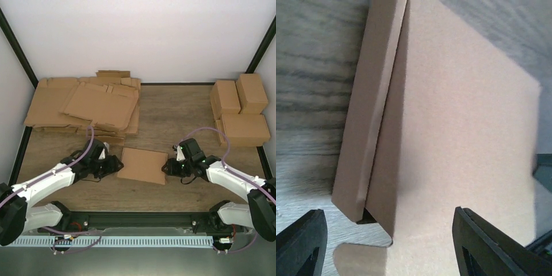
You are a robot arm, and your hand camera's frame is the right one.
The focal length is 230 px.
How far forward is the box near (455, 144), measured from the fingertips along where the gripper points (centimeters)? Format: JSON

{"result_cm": 5}

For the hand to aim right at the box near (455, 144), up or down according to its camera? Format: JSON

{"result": "up"}

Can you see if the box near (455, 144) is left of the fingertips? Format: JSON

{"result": false}

